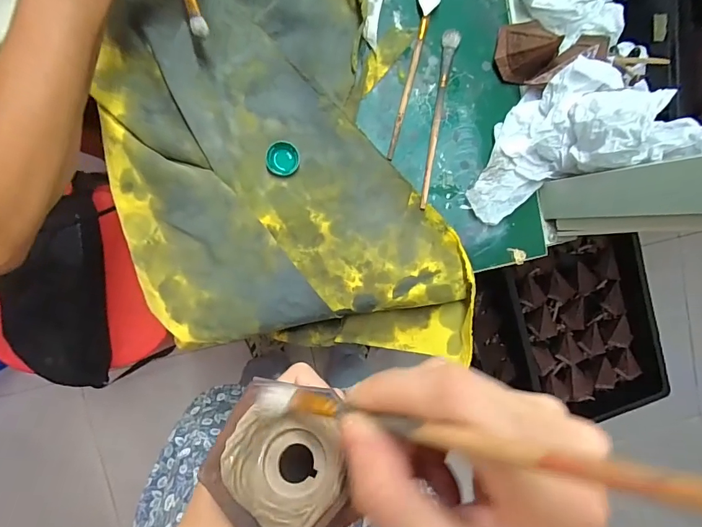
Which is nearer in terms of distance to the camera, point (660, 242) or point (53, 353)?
point (53, 353)

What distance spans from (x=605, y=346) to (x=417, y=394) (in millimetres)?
981

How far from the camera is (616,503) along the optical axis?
1.47 metres

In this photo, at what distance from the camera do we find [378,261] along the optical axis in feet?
1.48

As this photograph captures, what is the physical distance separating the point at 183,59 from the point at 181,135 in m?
0.07

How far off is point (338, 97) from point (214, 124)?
0.12 meters

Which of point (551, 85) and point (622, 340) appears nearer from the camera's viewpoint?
point (551, 85)

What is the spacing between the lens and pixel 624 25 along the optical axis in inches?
17.35

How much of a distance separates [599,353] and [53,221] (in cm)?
103.8

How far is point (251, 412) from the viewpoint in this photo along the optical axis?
0.617 feet

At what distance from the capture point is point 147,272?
1.383 ft

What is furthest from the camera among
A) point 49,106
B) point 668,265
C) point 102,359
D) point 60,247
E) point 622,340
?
point 668,265

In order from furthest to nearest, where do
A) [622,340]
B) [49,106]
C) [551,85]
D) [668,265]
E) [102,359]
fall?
[668,265]
[622,340]
[102,359]
[551,85]
[49,106]

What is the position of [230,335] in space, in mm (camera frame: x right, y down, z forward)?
(-122, 73, 436)

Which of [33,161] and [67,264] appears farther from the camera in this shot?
[67,264]

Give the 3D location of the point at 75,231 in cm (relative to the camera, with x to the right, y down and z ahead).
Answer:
(-37.6, -4.4, 58.6)

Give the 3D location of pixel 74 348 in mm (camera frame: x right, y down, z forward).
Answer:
(-391, 120, 606)

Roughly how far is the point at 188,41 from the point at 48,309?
0.42 meters

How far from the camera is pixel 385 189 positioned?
44.2 cm

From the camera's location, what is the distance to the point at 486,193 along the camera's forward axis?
1.470 feet

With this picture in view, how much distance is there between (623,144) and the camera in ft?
1.12

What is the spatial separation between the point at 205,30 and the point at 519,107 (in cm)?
30.0

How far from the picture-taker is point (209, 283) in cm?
41.8
